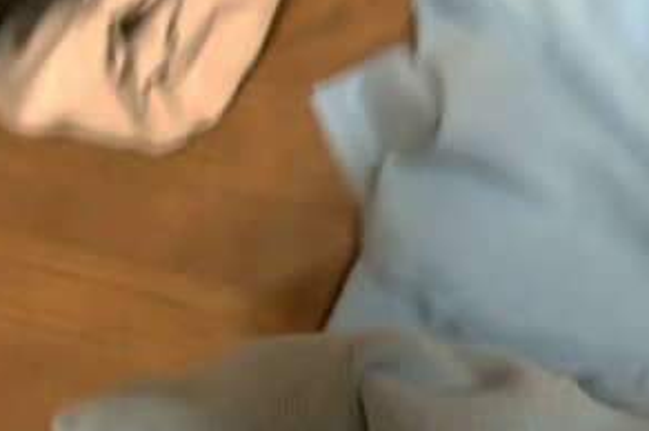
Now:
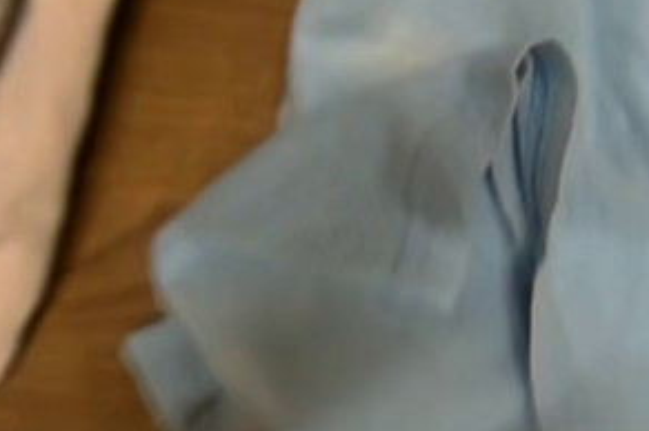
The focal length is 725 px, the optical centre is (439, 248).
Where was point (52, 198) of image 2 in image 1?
out of view
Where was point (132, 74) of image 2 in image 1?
out of view
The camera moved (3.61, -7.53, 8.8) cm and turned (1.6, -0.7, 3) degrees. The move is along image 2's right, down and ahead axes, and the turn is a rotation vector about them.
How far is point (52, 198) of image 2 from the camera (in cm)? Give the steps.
In image 1: out of view, so can't triangulate
Estimated depth ≈ 18.1 cm
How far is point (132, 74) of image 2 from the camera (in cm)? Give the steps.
In image 1: out of view, so can't triangulate
Estimated depth ≈ 20.5 cm
